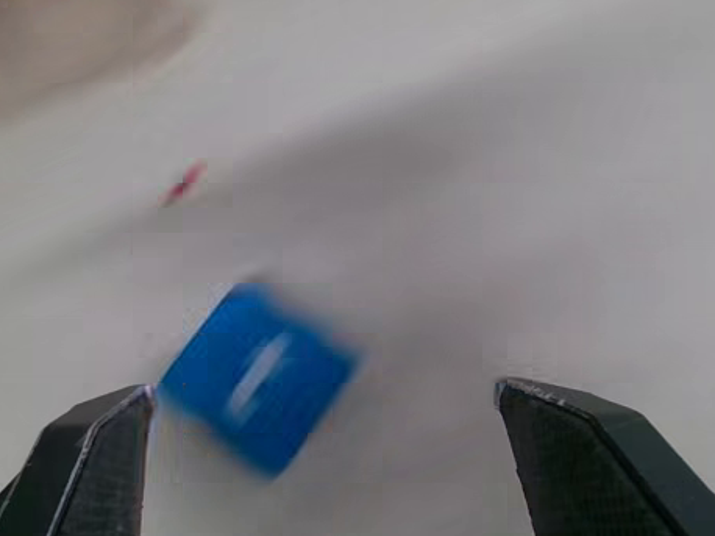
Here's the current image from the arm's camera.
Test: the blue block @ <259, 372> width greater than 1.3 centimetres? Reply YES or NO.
YES
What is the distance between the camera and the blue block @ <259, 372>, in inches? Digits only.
5.0
